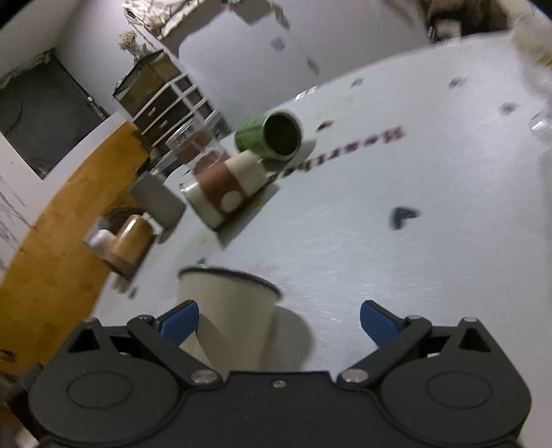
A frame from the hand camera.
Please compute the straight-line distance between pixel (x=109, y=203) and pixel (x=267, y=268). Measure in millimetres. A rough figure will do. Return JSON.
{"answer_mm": 1246}
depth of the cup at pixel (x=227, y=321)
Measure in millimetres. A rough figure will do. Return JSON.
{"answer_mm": 149}
